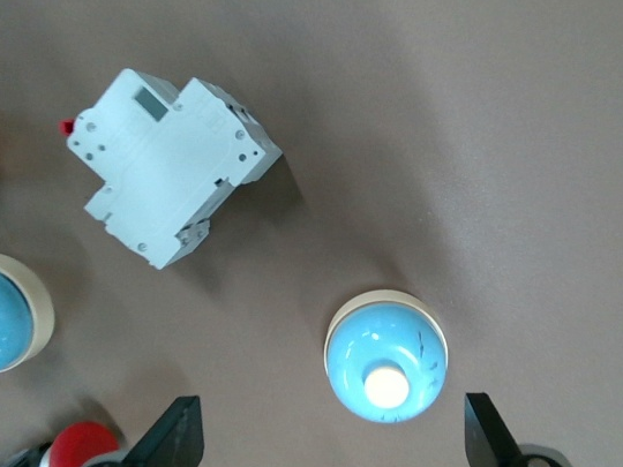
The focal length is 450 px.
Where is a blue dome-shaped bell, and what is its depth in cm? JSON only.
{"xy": [385, 360], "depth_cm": 20.2}
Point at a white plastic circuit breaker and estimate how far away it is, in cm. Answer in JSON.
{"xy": [171, 166], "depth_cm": 18.9}
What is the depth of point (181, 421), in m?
0.13
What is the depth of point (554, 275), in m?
0.23
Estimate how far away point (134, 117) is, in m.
0.19
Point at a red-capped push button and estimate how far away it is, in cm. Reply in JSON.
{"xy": [76, 451], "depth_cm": 22.6}
